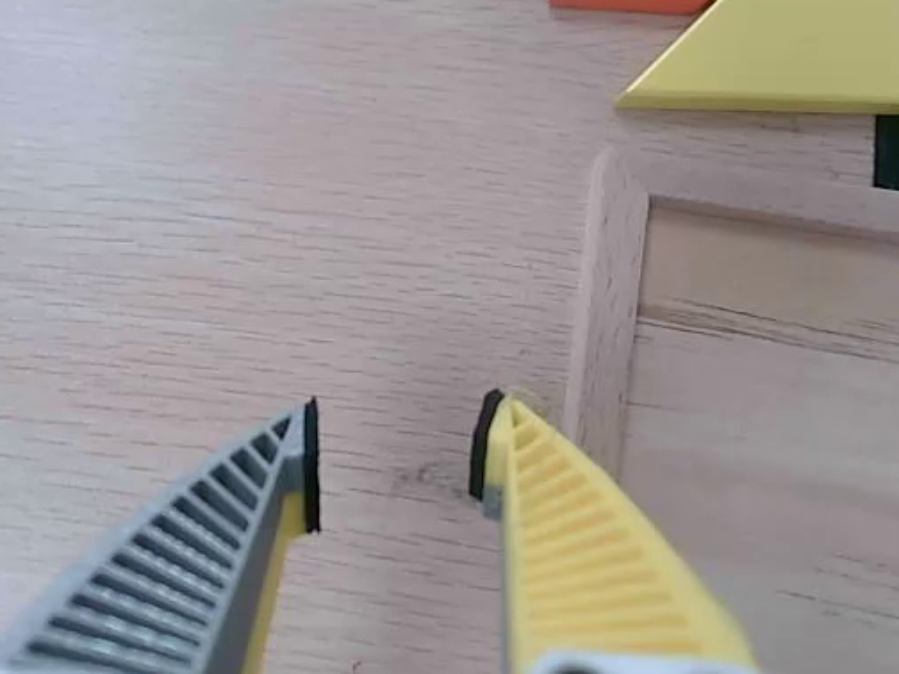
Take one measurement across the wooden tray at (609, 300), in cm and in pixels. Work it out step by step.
Actual size ≈ 9.9 cm
Edges: (755, 173), (755, 644)
Apparent size = 644 - 173 = 471 px
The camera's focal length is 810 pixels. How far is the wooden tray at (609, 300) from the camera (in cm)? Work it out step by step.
Distance = focal length · actual size / apparent size = 810 · 9.9 / 471 = 17.0 cm
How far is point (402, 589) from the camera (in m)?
0.17
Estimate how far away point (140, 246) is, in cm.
17.1
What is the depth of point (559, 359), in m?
0.17
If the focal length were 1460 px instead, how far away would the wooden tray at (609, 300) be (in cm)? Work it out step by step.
Distance = focal length · actual size / apparent size = 1460 · 9.9 / 471 = 30.7 cm
